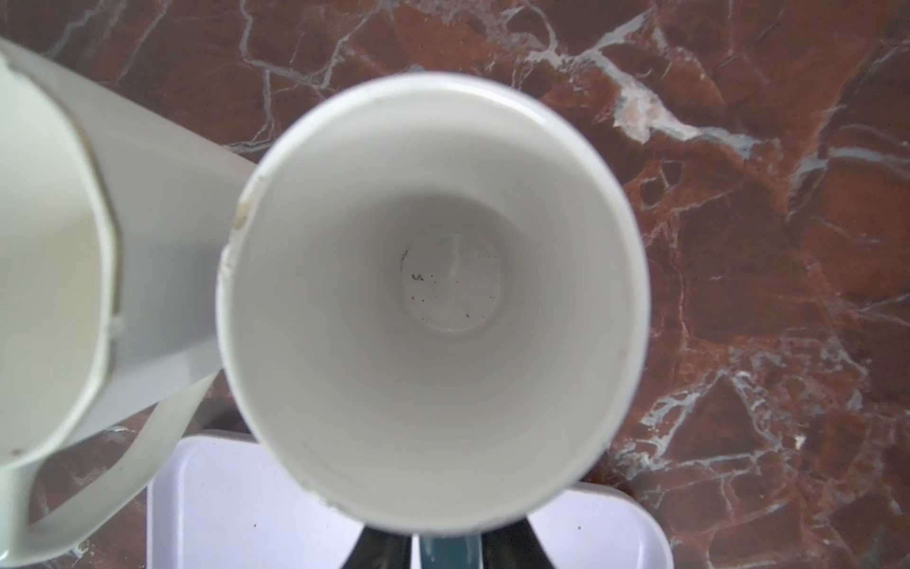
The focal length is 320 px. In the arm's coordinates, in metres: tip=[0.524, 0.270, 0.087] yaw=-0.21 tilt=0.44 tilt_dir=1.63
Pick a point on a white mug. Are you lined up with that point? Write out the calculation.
White mug: at (118, 190)
Going straight down, the gripper lands at: (457, 383)
Error right in the picture: about -0.052 m
Error up in the picture: about 0.069 m
Picture right, in the arm's axes = (cos(yaw), sin(yaw)) = (cos(-0.21), sin(-0.21)) = (0.978, -0.208)
Picture up, in the arm's axes = (-sin(yaw), cos(yaw)) = (0.208, 0.978)
Move = error right * picture right + error up * picture up = -0.052 * (0.978, -0.208) + 0.069 * (0.208, 0.978) = (-0.037, 0.078) m
New position = tip + move = (0.524, 0.270) + (-0.037, 0.078) = (0.487, 0.348) m
Distance to move = sqrt((-0.037)^2 + 0.078^2) = 0.086 m
Lined up (within 0.02 m)? 0.086 >= 0.02, so no
